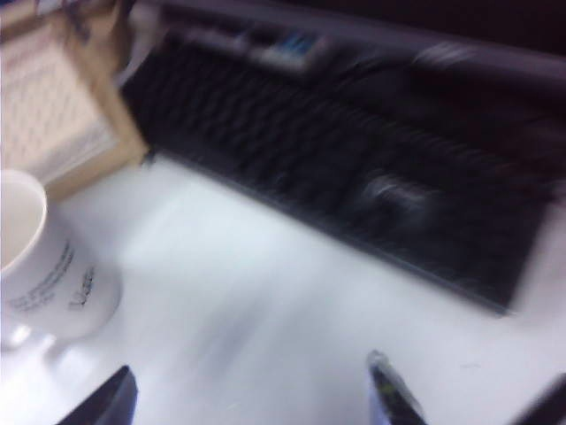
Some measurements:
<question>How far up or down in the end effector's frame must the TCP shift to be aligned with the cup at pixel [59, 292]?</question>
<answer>Down by 107 mm</answer>
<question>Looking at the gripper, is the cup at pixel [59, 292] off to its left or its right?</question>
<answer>Left</answer>
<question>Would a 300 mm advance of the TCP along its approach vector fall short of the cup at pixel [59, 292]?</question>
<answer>No</answer>
